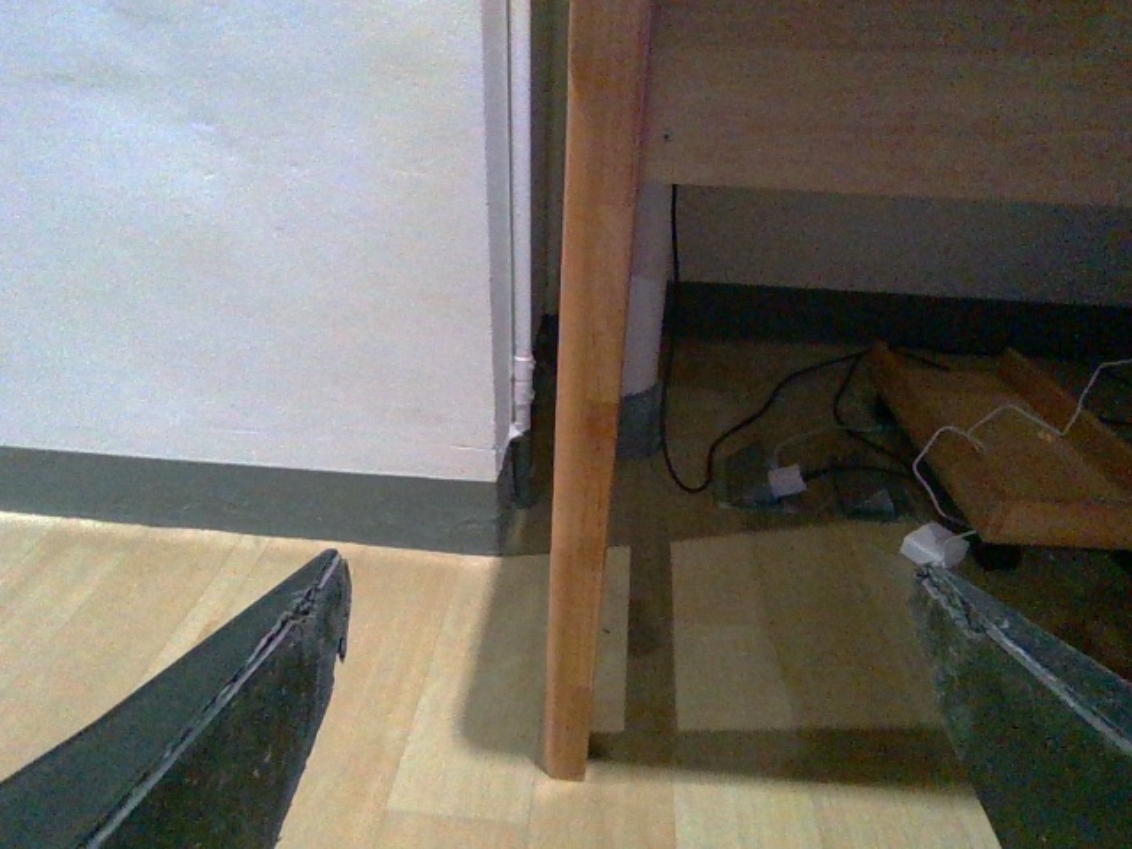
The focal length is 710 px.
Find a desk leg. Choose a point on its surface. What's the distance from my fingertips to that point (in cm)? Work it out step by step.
Where the fingertips would meet: at (626, 582), depth ≈ 10.2 cm
Desk leg: at (595, 390), depth ≈ 39.2 cm
Ahead = object depth − fingertip depth = 39.2 − 10.2 = 29.0 cm
Right of the fingertips ≈ 0.8 cm
Down from the fingertips ≈ -4.6 cm
Distance = √(ahead² + right² + down²) = √(29.0² + 0.8² + (-4.6)²) = 29.4 cm
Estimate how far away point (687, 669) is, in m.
0.737
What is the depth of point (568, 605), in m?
0.492
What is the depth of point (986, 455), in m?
0.925
